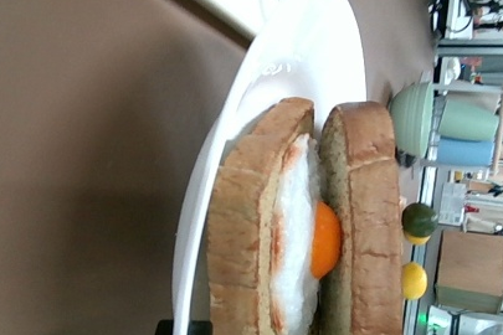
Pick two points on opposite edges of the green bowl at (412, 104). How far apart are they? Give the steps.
Physical span ≈ 10.7 cm
Opposite edges: (411, 84), (411, 154)
Apparent span = 154 - 84 = 70 px
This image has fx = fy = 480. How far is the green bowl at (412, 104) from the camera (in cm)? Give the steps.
Depth = focal length × physical span / apparent span = 480 × 10.7 / 70 = 73.4 cm
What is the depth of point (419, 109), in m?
0.715
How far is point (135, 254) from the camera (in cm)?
21.8
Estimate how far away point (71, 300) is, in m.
0.185
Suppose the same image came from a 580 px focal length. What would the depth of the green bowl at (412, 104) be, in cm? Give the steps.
Depth = focal length × physical span / apparent span = 580 × 10.7 / 70 = 88.7 cm
